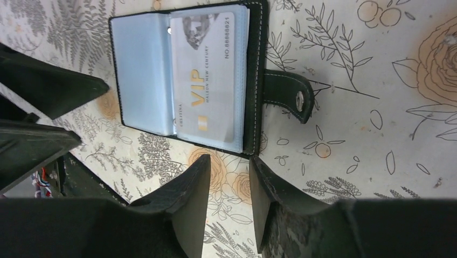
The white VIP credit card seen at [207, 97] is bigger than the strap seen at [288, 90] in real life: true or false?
true
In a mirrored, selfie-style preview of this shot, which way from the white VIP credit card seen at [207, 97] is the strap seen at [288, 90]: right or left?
left
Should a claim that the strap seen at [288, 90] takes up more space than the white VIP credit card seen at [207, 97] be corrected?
yes
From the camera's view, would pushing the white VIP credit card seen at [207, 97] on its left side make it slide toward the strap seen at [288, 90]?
yes
